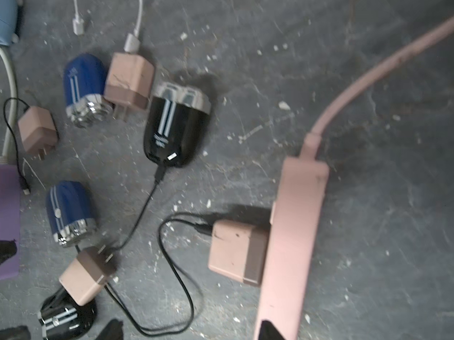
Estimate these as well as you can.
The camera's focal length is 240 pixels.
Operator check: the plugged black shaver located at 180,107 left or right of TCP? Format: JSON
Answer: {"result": "left"}
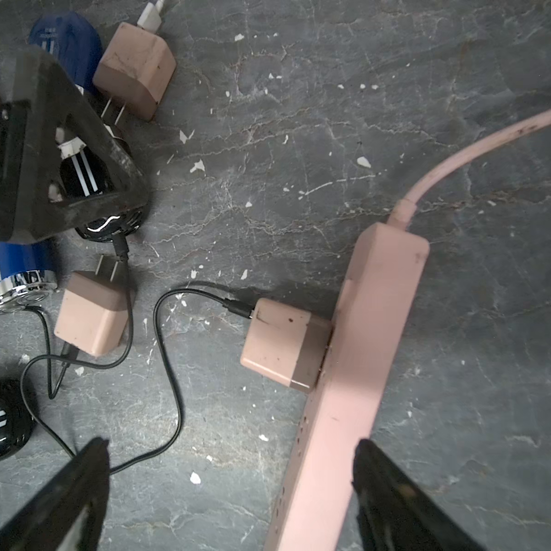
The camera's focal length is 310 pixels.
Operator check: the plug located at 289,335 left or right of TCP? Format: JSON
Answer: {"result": "right"}
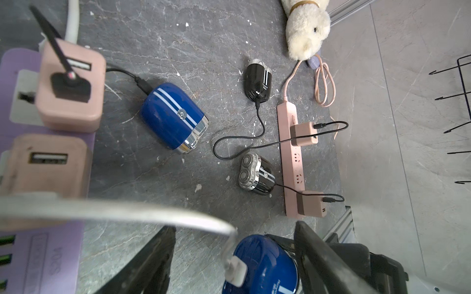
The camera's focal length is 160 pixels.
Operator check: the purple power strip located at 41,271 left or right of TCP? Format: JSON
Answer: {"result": "left"}
